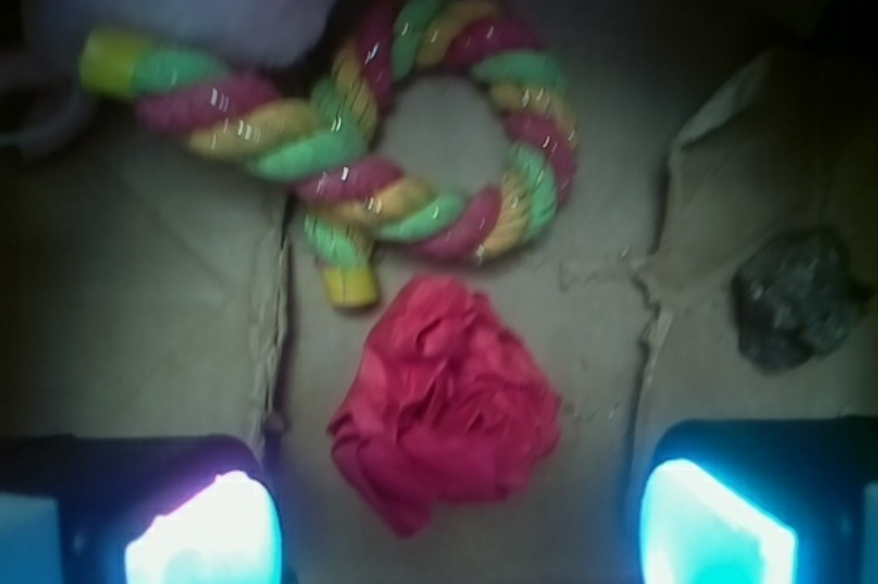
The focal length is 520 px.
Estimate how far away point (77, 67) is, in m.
0.096
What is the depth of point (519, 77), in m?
0.128
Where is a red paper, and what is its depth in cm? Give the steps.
Location: (442, 400)
Opposite edges: (369, 335), (510, 494)
Apparent size = √((510 - 369)² + (494 - 335)²) = 213 px
Physical size ≈ 4.6 cm
Depth = focal length · physical size / apparent size = 520 · 4.6 / 213 = 11.2 cm
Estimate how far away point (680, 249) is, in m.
0.145
